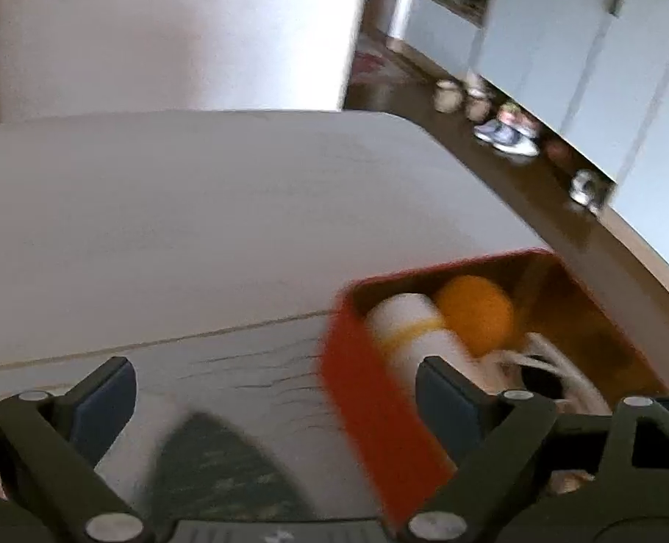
Could you estimate how far the spot at pixel (x=594, y=165) is from the camera?
[A] 2.112 m
[B] 1.056 m
=> A
Depth of the spot at pixel (x=15, y=200) from the viewer?
[A] 0.994 m
[B] 0.398 m
[C] 0.629 m
=> B
how far between the mat at (x=224, y=465) and the tray at (x=378, y=436)
[A] 0.042 m
[B] 0.179 m
[C] 0.086 m
[D] 0.370 m
=> C
The mat at (x=224, y=465) is how far from the camera?
[A] 0.288 m
[B] 0.427 m
=> A
So how far away from us is the spot at pixel (x=553, y=223) in this picture?
[A] 4.342 m
[B] 0.914 m
[C] 1.992 m
[D] 0.419 m
=> C
Quick one: depth of the tray at (x=378, y=436)?
[A] 0.182 m
[B] 0.279 m
=> B
Is the spot at pixel (x=571, y=115) more in the foreground than the spot at pixel (x=123, y=142)?
[A] No
[B] Yes
=> A
Work out how far the spot at pixel (x=92, y=176) is from the camera's viewpoint.
[A] 0.444 m
[B] 0.242 m
=> A
